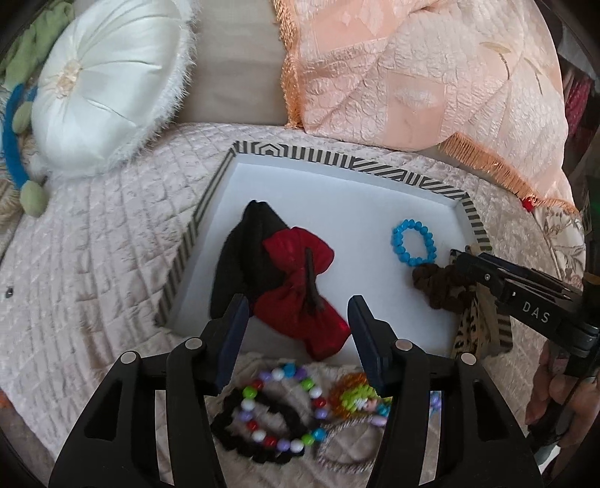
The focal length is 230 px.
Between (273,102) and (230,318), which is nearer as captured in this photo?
(230,318)

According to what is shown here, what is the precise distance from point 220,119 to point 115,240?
30.8 cm

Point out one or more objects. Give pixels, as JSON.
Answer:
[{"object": "round white cushion", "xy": [109, 83]}]

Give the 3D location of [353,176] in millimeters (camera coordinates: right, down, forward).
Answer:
(72, -89, 279)

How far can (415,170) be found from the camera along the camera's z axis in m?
0.337

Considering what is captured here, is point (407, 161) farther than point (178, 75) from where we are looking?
Yes

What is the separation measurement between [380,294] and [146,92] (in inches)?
15.06

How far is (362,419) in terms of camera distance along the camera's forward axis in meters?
0.130

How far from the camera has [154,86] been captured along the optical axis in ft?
0.711

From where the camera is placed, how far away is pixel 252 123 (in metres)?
0.392

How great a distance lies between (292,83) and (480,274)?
33.8 cm

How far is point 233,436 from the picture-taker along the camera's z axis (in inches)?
4.58

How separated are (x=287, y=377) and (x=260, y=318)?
0.060 m

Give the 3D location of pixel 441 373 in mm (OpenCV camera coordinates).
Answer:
(52, 46, 62)

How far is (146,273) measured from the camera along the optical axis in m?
0.192

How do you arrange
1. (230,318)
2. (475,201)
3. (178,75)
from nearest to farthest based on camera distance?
(230,318) → (178,75) → (475,201)

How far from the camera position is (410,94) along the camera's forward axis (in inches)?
11.06

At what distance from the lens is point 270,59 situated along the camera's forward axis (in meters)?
0.294
